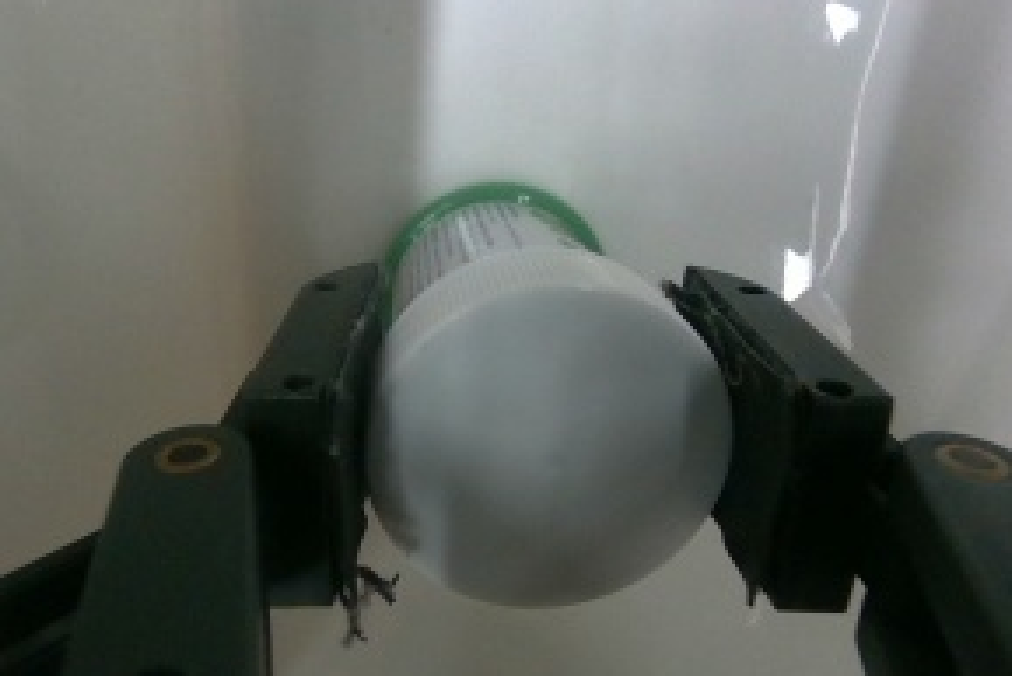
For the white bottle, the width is 0.038 m.
